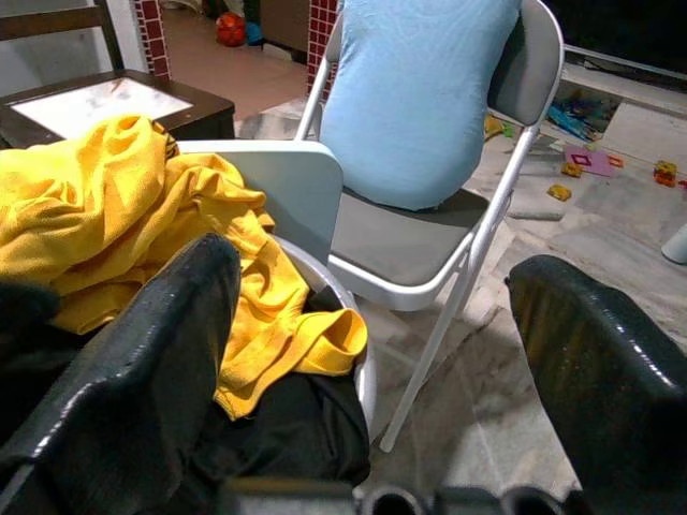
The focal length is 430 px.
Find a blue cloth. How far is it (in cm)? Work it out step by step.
Location: (406, 106)
Endpoints: (335, 82), (485, 108)
Apparent size = sqrt((485 - 335)^2 + (108 - 82)^2) = 152 px
Physical size ≈ 28.3 cm
Depth = focal length * physical size / apparent size = 430 * 28.3 / 152 = 80.1 cm
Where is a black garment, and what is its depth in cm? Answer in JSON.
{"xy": [304, 431], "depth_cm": 27.9}
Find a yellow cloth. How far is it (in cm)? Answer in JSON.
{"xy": [99, 208], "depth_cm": 28.1}
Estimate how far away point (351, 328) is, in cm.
34.4
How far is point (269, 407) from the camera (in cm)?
30.9
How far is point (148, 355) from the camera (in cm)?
6.1
